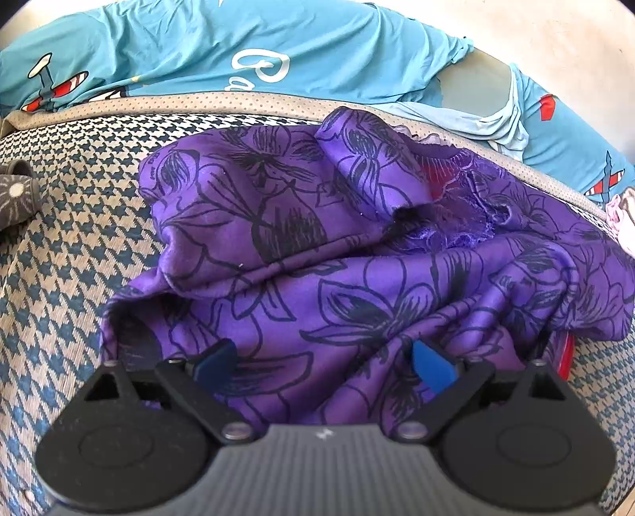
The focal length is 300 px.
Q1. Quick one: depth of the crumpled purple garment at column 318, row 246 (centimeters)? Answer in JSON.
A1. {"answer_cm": 18.1}

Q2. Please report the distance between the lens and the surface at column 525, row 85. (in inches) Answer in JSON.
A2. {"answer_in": 13.0}

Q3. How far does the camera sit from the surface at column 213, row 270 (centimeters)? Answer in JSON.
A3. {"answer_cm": 14.2}

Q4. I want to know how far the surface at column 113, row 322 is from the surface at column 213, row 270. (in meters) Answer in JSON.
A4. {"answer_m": 0.069}

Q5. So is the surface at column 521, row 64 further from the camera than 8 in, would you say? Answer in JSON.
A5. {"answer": true}

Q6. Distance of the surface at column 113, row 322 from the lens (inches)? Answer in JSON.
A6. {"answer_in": 5.3}

